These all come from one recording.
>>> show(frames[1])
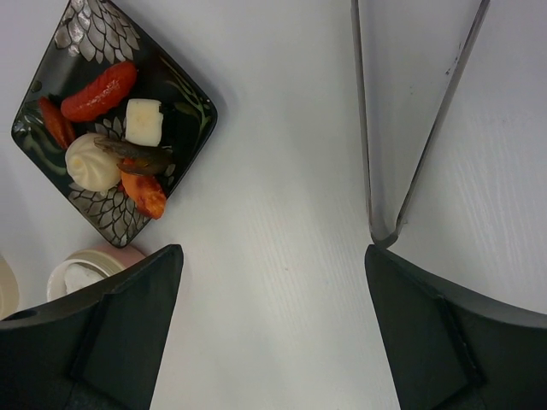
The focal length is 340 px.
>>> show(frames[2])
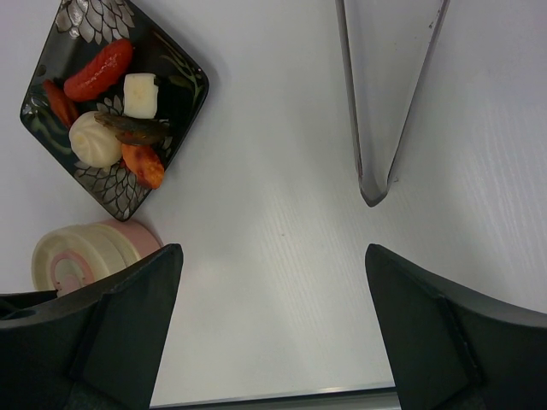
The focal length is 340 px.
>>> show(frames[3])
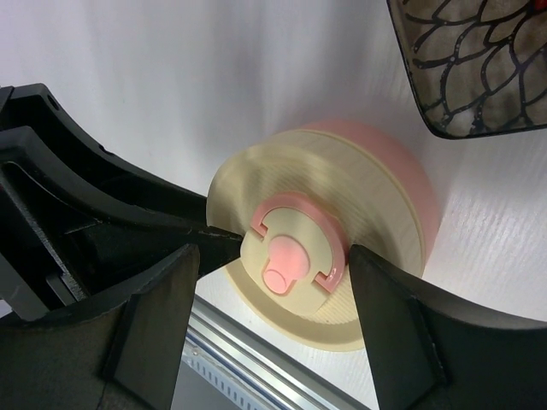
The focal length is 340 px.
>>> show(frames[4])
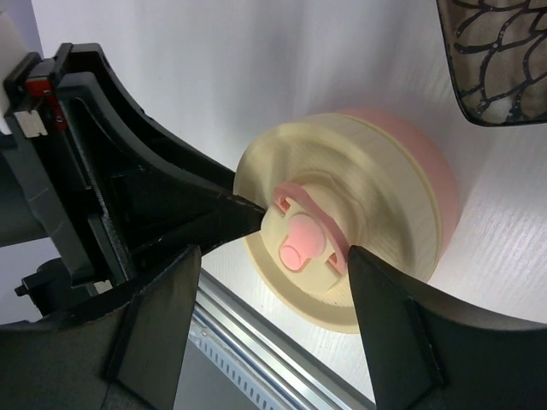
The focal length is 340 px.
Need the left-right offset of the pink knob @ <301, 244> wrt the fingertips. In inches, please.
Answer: right by 0.6
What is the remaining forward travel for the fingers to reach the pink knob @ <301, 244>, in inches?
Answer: 0.7
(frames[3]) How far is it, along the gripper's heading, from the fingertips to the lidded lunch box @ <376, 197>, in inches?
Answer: 0.3
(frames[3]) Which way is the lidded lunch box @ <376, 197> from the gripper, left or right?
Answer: right
